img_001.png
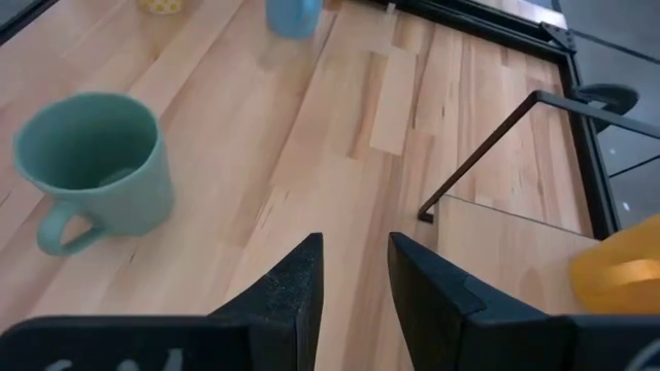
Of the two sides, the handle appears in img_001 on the left.
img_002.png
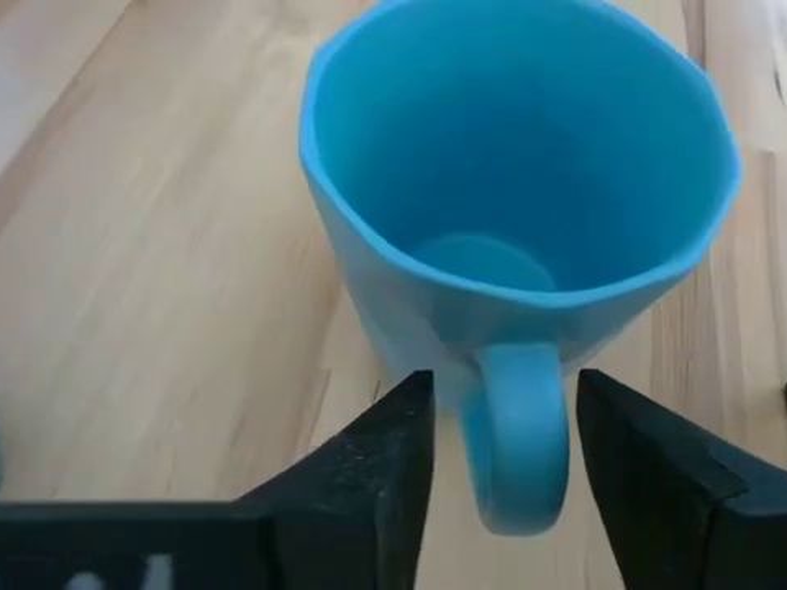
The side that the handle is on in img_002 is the right.
